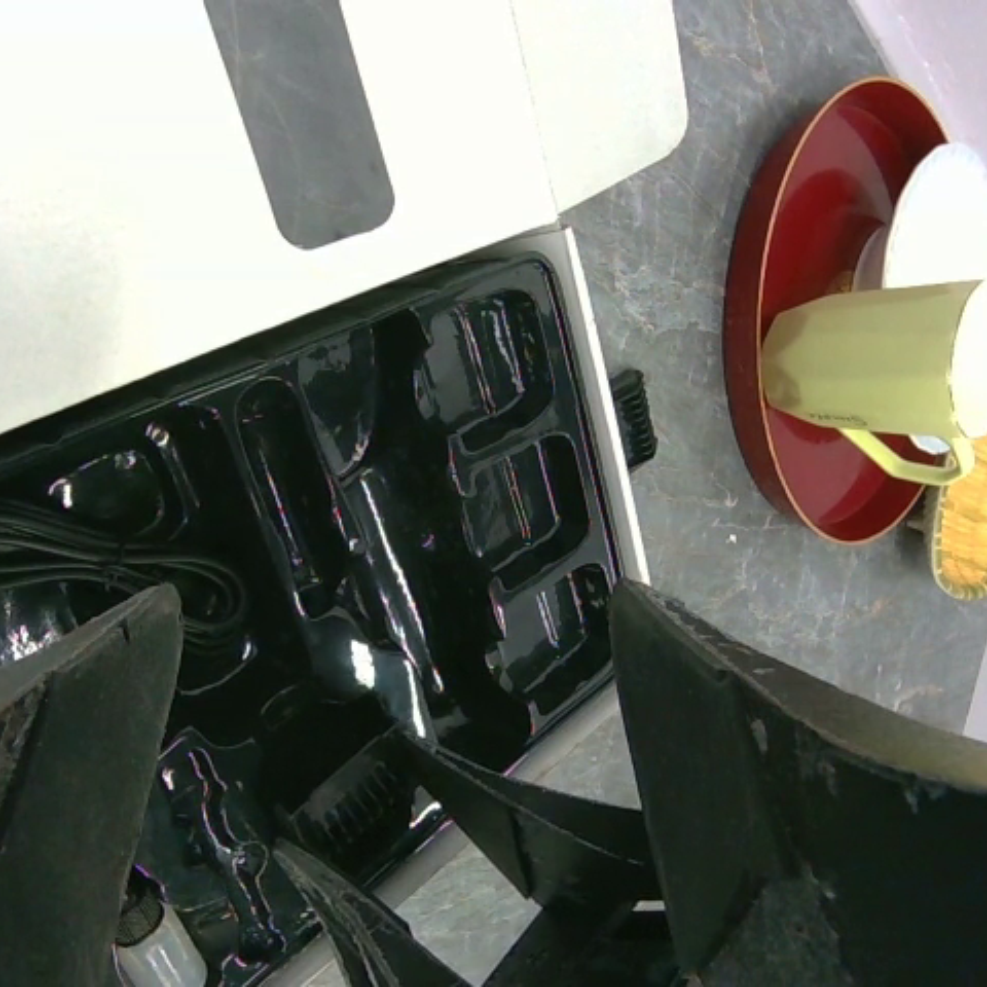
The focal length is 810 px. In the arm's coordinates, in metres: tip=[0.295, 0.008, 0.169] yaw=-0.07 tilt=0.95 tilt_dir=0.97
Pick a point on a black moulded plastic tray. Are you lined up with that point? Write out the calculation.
Black moulded plastic tray: pixel (383, 457)
Going straight down, the gripper lands at: (167, 527)
Gap right in the image: about 0.081 m
Gap up in the image: about 0.019 m
Image right, in the arm's axes = (cos(yaw), sin(yaw)) = (cos(-0.07), sin(-0.07)) = (0.998, -0.070)
Image up, in the arm's axes = (-sin(yaw), cos(yaw)) = (0.070, 0.998)
Move = gap right * image right + gap up * image up = 0.081 * (0.998, -0.070) + 0.019 * (0.070, 0.998) = (0.082, 0.013) m
Goal = tip + move = (0.295, 0.008) + (0.082, 0.013) = (0.377, 0.021) m
Distance to move = sqrt(0.082^2 + 0.013^2) = 0.083 m
Lined up (within 0.02 m)? 0.083 >= 0.02, so no
